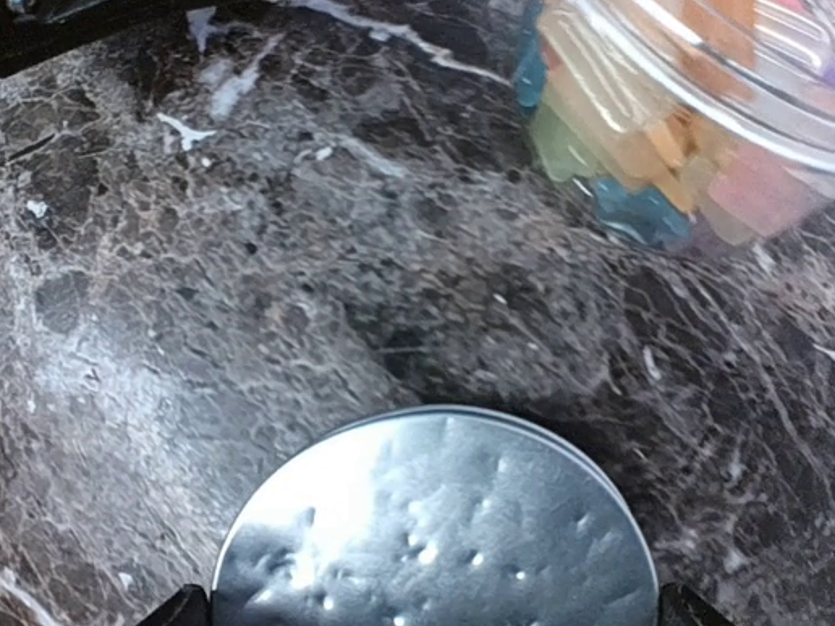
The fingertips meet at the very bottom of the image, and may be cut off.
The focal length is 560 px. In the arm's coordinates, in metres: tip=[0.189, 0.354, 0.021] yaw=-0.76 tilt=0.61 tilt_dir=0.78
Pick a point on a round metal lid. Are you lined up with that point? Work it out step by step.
Round metal lid: at (437, 566)
Going straight down, the gripper lands at: (431, 622)
Error right in the image ≈ 0.001 m
Error up in the image ≈ 0.013 m
Image right, in the arm's axes = (cos(yaw), sin(yaw)) = (cos(-0.76), sin(-0.76)) = (0.725, -0.689)
Image up, in the arm's axes = (-sin(yaw), cos(yaw)) = (0.689, 0.725)
Move = error right × image right + error up × image up = 0.001 × (0.725, -0.689) + 0.013 × (0.689, 0.725) = (0.010, 0.009) m
New position = tip + move = (0.189, 0.354) + (0.010, 0.009) = (0.199, 0.363) m
Distance to move = √(0.010² + 0.009²) = 0.013 m
Lined up (within 0.02 m)? 0.013 < 0.02, so yes
